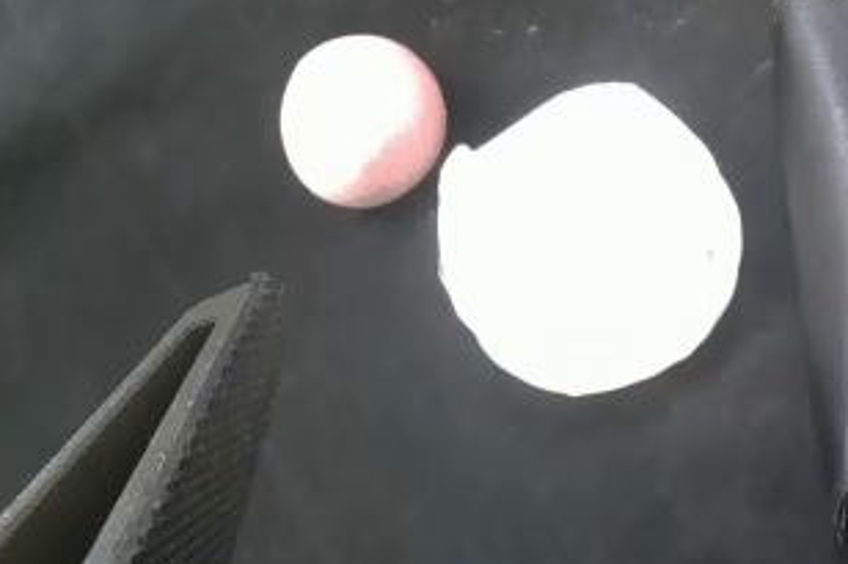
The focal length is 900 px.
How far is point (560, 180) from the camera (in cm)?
30.9
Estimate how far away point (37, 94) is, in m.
0.498
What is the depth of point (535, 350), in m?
0.308
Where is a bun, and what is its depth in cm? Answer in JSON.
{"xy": [364, 122], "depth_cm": 34.5}
